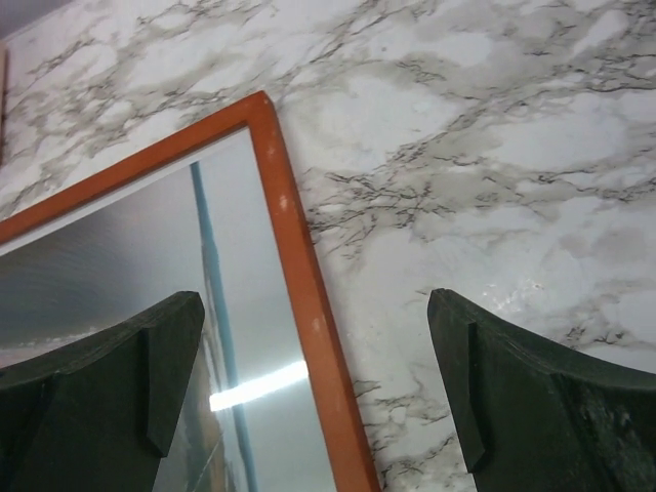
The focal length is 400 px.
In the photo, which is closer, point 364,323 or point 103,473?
point 103,473

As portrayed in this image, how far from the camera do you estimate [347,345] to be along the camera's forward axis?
268mm

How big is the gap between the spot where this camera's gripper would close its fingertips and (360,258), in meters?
0.14

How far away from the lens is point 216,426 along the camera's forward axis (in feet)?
0.93

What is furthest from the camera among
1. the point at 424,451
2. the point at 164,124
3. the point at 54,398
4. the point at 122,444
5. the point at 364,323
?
the point at 164,124

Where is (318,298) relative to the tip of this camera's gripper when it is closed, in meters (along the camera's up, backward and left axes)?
(-0.013, -0.114, 0.002)

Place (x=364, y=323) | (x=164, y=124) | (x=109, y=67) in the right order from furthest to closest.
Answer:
(x=109, y=67) > (x=164, y=124) > (x=364, y=323)

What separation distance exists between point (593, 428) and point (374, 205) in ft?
0.78

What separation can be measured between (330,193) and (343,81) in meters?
0.10

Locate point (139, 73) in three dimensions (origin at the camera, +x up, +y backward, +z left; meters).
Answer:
(0.178, -0.407, 0.195)

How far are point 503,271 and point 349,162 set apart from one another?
13.3 cm

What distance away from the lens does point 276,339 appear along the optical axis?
0.28m

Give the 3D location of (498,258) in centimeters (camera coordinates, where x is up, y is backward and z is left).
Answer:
(-0.7, -25.1, -10.5)

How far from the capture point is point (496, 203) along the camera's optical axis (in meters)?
0.26

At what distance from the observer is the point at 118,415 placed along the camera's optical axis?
0.300ft

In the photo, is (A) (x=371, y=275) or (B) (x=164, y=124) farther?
(B) (x=164, y=124)

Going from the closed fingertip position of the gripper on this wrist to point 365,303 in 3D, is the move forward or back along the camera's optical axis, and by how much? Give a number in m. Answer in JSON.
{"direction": "forward", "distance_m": 0.122}

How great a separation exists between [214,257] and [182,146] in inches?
4.05

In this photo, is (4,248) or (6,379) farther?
(4,248)

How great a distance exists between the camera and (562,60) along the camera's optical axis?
0.885ft

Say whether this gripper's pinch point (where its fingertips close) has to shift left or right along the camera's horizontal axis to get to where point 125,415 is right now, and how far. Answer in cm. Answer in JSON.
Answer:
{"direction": "left", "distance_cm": 4.3}

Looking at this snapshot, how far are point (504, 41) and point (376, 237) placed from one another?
170mm

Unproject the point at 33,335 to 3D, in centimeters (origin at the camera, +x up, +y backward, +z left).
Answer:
(-7.9, -36.0, 27.0)

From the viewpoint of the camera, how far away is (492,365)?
94 mm

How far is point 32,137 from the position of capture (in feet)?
1.43

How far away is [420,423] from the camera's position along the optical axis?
0.24m

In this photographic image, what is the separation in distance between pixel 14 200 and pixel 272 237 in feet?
1.03
